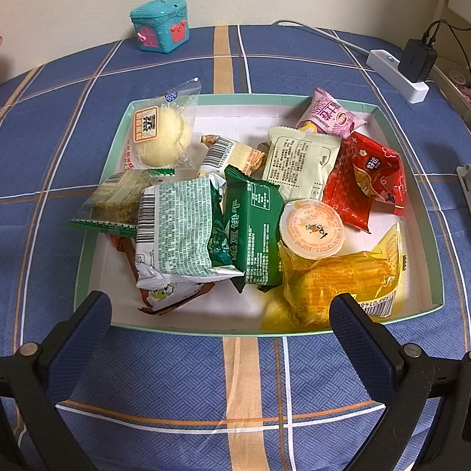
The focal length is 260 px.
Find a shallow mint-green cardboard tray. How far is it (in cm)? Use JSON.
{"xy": [423, 215], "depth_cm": 18.5}
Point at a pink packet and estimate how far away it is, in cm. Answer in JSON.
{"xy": [331, 116], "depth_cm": 22.0}
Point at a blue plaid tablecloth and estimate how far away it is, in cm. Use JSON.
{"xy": [171, 381], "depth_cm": 16.3}
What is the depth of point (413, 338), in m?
0.160
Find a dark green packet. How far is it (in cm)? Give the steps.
Position in the image: (254, 225)
Edge pixels: (253, 284), (254, 179)
Size in pixels = sqrt((254 - 253)**2 + (284 - 179)**2) = 105 px
True size ~ 6.8 cm
Distance from the camera = focal length * true size / size in pixels = 260 * 6.8 / 105 = 16.8 cm
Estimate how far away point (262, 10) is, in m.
0.398
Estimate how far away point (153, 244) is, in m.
0.156
